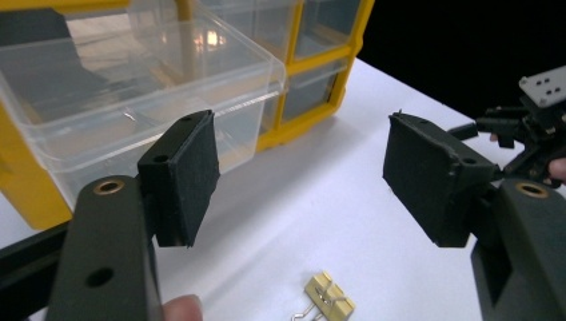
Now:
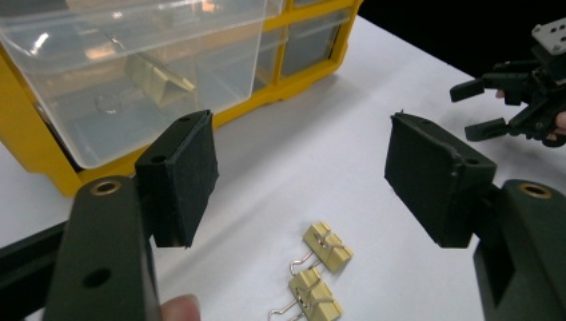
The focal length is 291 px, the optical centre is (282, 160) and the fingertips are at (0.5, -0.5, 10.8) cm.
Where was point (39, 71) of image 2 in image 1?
[64, 170]
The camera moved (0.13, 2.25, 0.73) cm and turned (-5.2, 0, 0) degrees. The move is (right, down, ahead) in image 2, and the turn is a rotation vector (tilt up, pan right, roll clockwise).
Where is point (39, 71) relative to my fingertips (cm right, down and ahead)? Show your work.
Same point in image 1: (64, 170)
Lens distortion: small
With the camera's turn undone = (64, 170) rotated by (5.2, 0, 0) degrees = (64, 144)
Disparity in y = 144 - 71 = 73 px
Pixels from centre = 144 - 160 = -16 px
Depth = (focal length · move down - pixels from centre · move ahead) / disparity = (291 · 2.25 - (-16) · 0.73) / 73 = (654.75 - (-11.68)) / 73 = 666.43 / 73 = 9.1 cm
Right of the camera = (x - centre x) · depth / focal length = (39 - 282) · 9.1 / 291 = -7.6 cm
Down from the camera = (y - centre y) · depth / focal length = (71 - 160) · 9.1 / 291 = -2.8 cm
Offset = (right, down, depth) - fingertips = (-7.6, -2.8, 9.1) - (0.5, -0.5, 10.8) = (-8.1, -2.3, -1.7) cm
Between the fingers? no
